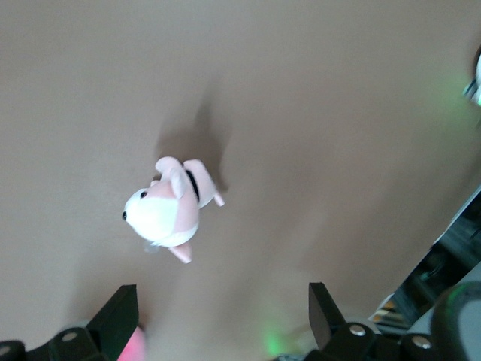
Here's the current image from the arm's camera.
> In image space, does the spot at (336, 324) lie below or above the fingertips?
Below.
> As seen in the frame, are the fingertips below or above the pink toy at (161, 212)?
Below.
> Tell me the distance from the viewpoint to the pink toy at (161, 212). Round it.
Around 43 cm.
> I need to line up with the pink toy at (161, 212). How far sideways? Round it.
11 cm to the left.
